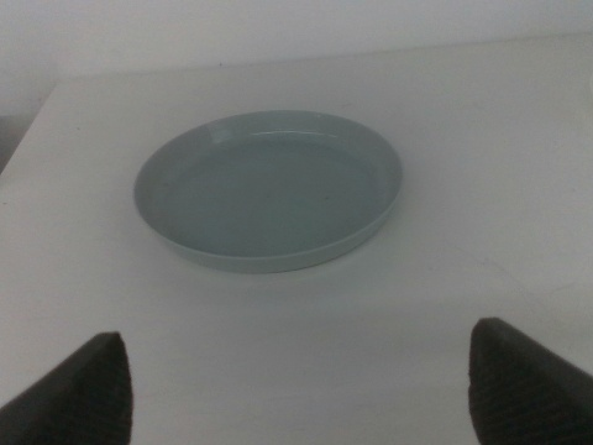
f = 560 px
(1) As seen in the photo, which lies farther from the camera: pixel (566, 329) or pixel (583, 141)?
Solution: Pixel (583, 141).
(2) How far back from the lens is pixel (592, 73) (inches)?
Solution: 21.3 inches.
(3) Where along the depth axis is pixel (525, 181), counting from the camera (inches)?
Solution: 15.7 inches.
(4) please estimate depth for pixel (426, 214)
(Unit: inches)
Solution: 14.7 inches.
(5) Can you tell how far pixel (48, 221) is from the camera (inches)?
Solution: 15.4 inches.
